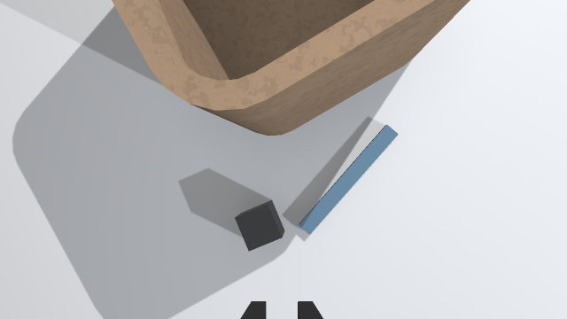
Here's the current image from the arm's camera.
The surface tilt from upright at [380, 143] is 89 deg.
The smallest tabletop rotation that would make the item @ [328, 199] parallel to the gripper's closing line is 49 deg.
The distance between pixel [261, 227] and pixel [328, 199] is 4.1 centimeters.
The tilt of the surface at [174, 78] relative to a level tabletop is 0 deg.
